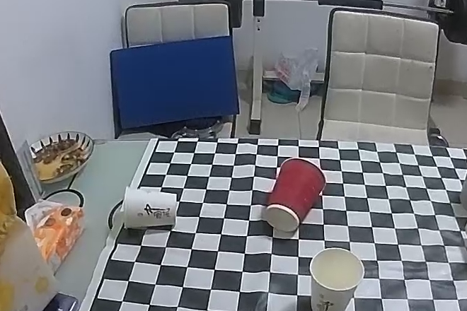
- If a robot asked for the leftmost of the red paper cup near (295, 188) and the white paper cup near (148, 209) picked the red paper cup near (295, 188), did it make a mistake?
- yes
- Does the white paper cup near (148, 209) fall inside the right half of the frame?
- no
